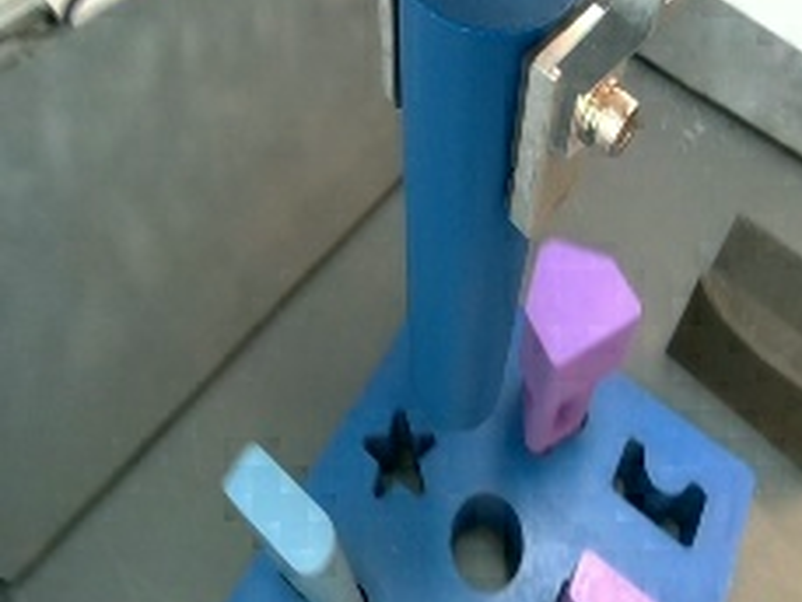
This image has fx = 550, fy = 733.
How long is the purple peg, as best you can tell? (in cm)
10.2cm
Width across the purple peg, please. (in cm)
5.0cm
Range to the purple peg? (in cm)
26.1cm
